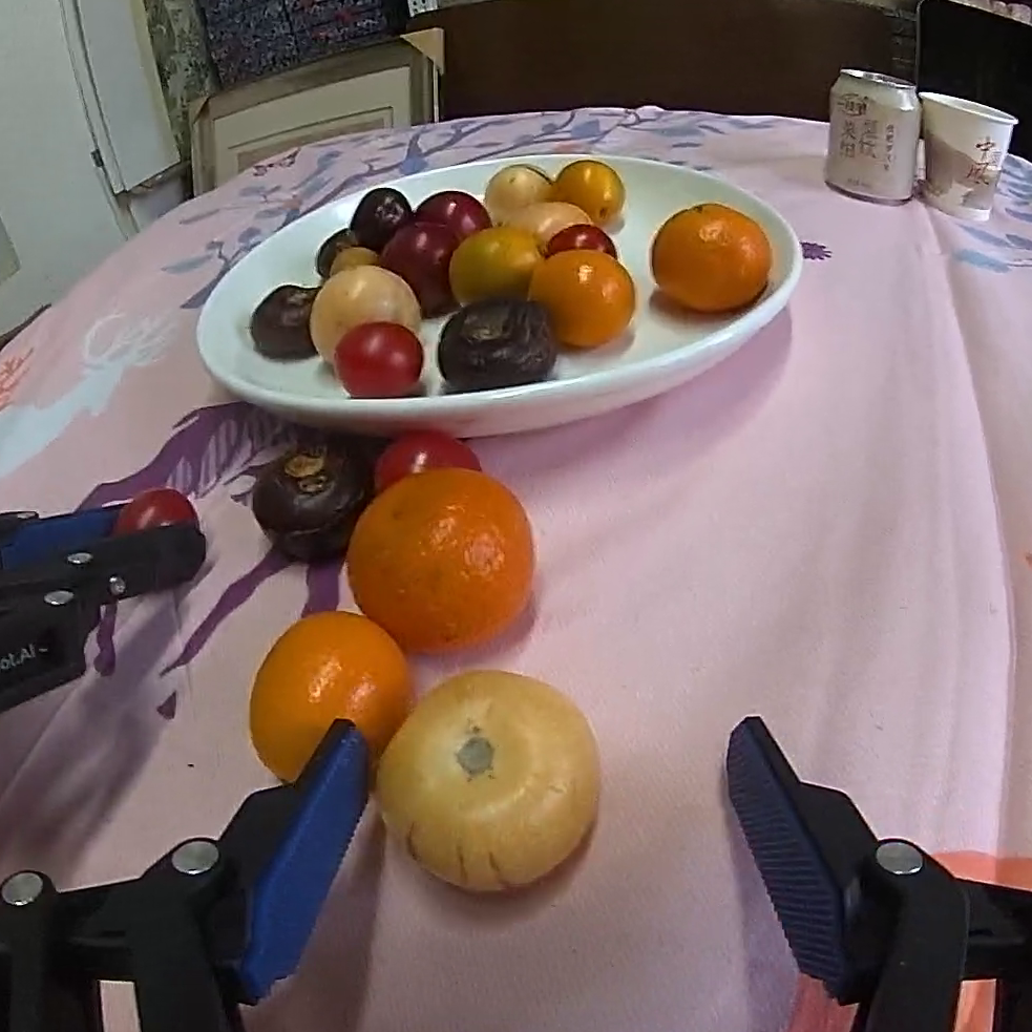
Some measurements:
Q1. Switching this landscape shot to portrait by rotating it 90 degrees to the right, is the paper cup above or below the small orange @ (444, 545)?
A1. Below

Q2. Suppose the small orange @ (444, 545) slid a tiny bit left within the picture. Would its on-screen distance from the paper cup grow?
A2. Yes

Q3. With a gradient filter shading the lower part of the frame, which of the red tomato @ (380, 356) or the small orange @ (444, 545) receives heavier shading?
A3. The small orange

